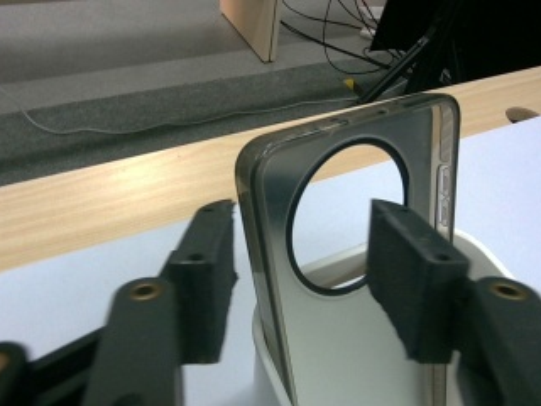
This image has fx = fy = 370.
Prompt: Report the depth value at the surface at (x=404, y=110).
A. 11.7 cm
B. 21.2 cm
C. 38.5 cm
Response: A

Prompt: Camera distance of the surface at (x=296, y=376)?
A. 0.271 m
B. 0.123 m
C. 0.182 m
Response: B

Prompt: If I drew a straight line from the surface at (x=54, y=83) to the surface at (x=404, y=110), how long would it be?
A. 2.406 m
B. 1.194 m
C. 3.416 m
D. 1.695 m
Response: D

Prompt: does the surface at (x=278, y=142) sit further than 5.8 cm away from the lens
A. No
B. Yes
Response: B

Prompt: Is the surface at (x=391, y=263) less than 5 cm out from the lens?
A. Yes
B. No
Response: B

